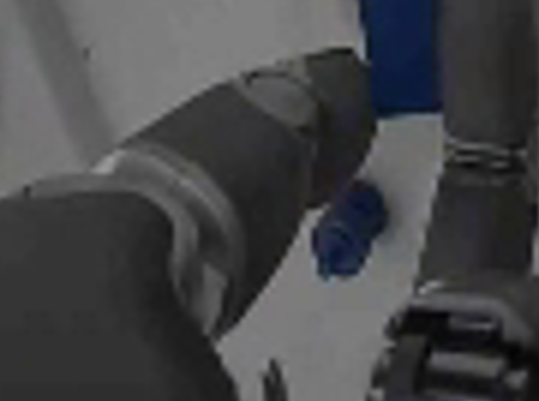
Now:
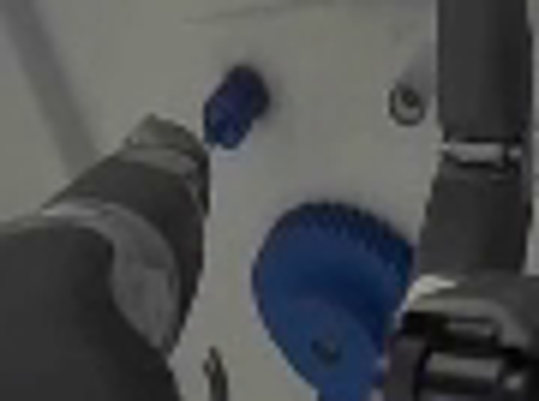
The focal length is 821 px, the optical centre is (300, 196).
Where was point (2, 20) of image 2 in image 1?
[65, 128]
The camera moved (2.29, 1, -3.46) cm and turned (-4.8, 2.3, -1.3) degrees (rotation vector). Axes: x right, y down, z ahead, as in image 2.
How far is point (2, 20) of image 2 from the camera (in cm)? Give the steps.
In image 1: (65, 128)
Lens distortion: too large to triangulate
Depth ≈ 24.9 cm
